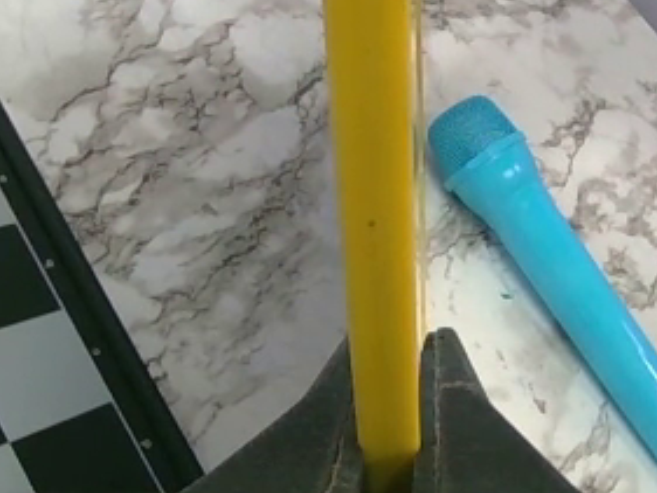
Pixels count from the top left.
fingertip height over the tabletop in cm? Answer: 19.4
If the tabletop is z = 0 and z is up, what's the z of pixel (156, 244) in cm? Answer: 0.0
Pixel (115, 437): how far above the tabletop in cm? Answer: 1.8
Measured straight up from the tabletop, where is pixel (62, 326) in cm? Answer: 1.9
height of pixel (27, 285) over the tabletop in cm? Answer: 1.9
